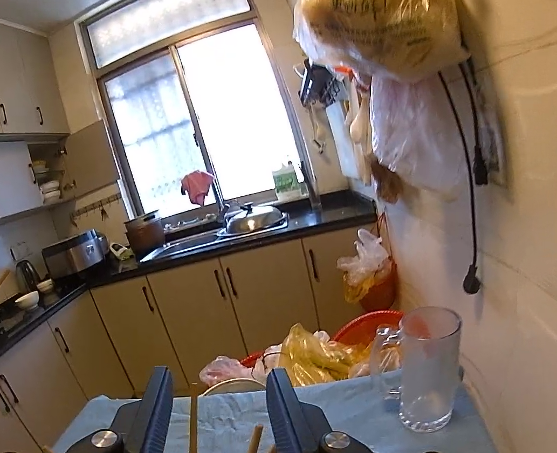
Point (324,61) appears at a camera distance of 50.9cm.
Point (312,445) has a depth from the camera of 7.1cm.
The nearer to the camera, of point (92,36) and point (19,231), is point (19,231).
Of the pair point (307,382) and point (59,398), the one farther out is point (59,398).
The estimated distance from point (19,231) to point (92,36) is 146.6cm.
